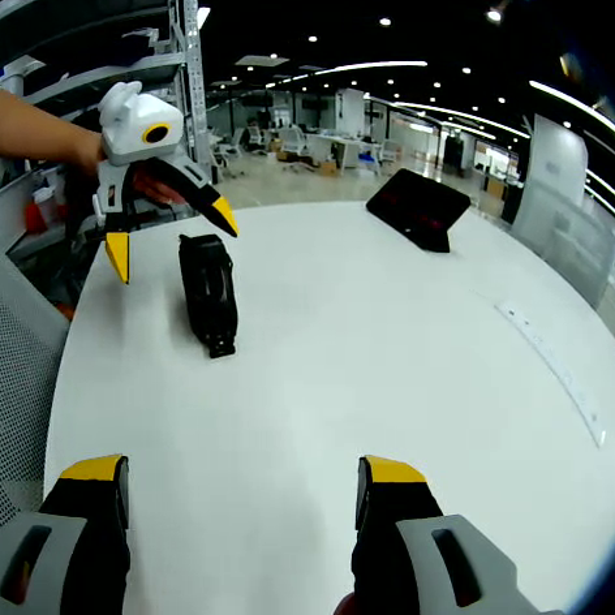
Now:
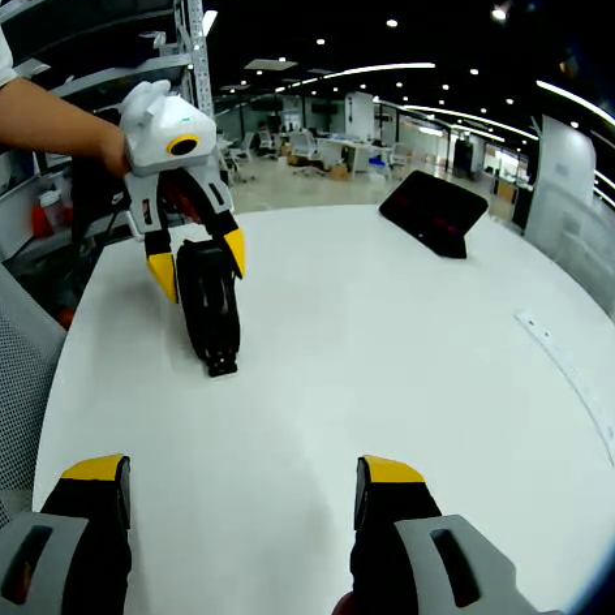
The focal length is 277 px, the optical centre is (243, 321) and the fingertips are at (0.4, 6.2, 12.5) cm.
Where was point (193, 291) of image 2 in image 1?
[195, 280]
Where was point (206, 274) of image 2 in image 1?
[208, 265]
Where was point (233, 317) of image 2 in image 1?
[231, 304]
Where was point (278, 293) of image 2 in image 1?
[270, 285]
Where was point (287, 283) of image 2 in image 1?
[279, 275]
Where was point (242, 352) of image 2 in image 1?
[240, 336]
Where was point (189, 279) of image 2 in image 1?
[191, 270]
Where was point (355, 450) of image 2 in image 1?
[352, 447]
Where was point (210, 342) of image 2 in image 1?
[210, 328]
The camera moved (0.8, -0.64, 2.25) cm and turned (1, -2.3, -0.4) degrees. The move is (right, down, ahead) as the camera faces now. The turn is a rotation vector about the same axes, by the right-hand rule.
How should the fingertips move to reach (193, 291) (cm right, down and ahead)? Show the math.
In image 1: (195, 280)
Lens distortion: small
With the camera's turn undone = (195, 280) rotated by (-1, 2.3, 0.4) degrees = (207, 285)
Parallax in x = 207 − 193 = 14 px
Pixels from centre = 207 − 243 = -36 px
Depth = (focal length × move right − pixels from centre × move ahead) ÷ parallax = (277 × 0.8 − (-36) × 2.25) ÷ 14 = (221.6 − (-81)) ÷ 14 = 302.6 ÷ 14 = 21.6 cm
Right of the camera = (x − centre x) × depth ÷ focal length = (193 − 243) × 21.6 ÷ 277 = -3.9 cm
Down from the camera = (y − centre y) × depth ÷ focal length = (291 − 321) × 21.6 ÷ 277 = -2.3 cm
Offset = (right, down, depth) − fingertips = (-3.9, -2.3, 21.6) − (0.4, 6.2, 12.5) = (-4.3, -8.5, 9.1) cm
Between the fingers? no
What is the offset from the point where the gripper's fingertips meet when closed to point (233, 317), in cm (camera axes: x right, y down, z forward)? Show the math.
In image 1: (231, 304)
Lens distortion: small
With the camera's turn undone = (231, 304) rotated by (-1, 2.3, 0.4) degrees = (242, 309)
Parallax in x = 242 − 233 = 9 px, too small to triangulate
Estimated depth ≈ 22.7 cm
Right of the camera = (x − centre x) × depth ÷ focal length = (233 − 243) × 22.7 ÷ 277 = -0.8 cm
Down from the camera = (y − centre y) × depth ÷ focal length = (317 − 321) × 22.7 ÷ 277 = -0.3 cm
Offset = (right, down, depth) − fingertips = (-0.8, -0.3, 22.7) − (0.4, 6.2, 12.5) = (-1.2, -6.5, 10.2) cm
Between the fingers? no
